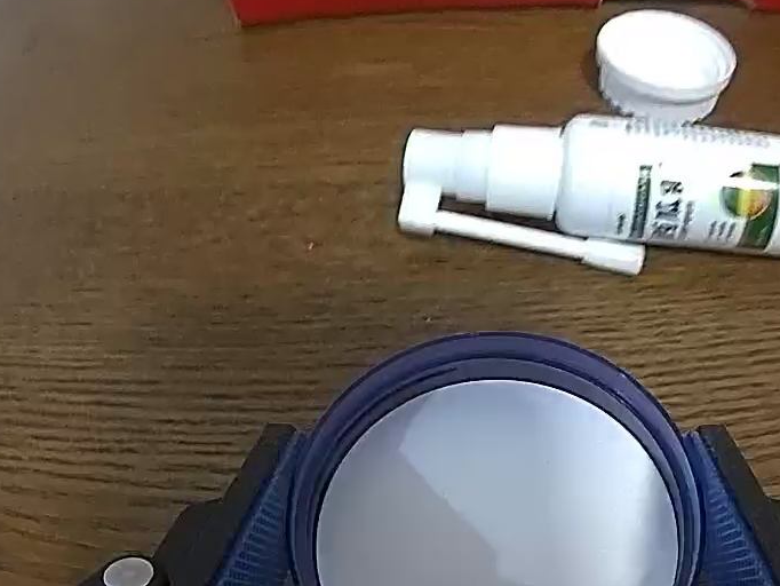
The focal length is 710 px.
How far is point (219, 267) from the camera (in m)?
0.16
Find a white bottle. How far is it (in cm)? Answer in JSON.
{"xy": [653, 183], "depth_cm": 14.7}
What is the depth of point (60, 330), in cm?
14.9
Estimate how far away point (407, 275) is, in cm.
16.1
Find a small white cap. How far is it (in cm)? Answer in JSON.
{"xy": [666, 64], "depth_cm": 19.1}
